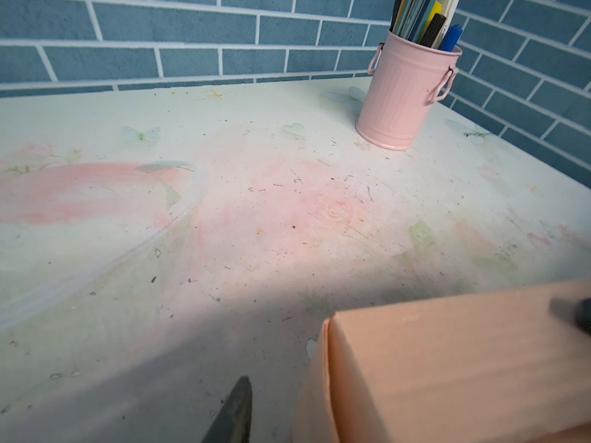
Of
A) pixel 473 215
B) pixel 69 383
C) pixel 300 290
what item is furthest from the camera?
pixel 473 215

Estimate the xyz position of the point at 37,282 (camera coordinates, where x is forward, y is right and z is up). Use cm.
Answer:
(16.7, -17.9, -3.9)

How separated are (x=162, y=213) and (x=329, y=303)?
167 millimetres

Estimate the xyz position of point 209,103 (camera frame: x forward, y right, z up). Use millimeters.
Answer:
(382, -129, 161)

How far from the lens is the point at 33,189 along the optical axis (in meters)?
0.220

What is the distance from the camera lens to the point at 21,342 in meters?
0.141

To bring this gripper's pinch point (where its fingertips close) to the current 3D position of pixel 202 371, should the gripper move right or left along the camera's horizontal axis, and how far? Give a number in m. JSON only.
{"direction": "left", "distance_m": 0.055}

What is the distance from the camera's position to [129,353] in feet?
0.482

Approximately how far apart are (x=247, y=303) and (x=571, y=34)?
684 millimetres

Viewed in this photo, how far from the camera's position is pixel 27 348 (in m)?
0.140

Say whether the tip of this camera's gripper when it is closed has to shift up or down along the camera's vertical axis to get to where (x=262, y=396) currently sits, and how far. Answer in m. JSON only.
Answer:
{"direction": "down", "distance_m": 0.041}

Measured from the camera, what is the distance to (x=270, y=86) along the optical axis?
46.6 cm

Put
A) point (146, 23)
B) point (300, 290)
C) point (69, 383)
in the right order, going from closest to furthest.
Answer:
point (69, 383)
point (300, 290)
point (146, 23)

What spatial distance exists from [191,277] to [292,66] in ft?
1.481

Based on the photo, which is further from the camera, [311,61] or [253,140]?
[311,61]

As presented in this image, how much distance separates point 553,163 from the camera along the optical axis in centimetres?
51.5

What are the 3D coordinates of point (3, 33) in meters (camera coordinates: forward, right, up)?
(0.283, -0.318, 0.193)

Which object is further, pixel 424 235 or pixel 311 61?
pixel 311 61

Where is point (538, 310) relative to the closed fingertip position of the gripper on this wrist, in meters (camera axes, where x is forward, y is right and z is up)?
(0.003, 0.093, 0.027)

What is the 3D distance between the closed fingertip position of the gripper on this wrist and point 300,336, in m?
0.085

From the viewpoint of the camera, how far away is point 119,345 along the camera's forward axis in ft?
0.488

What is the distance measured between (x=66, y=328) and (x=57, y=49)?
0.335 meters

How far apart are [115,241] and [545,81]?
0.735m

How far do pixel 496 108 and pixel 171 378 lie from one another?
2.428ft

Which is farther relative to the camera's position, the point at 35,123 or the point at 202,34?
the point at 202,34

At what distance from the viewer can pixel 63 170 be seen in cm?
24.2

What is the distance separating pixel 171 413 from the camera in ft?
0.427
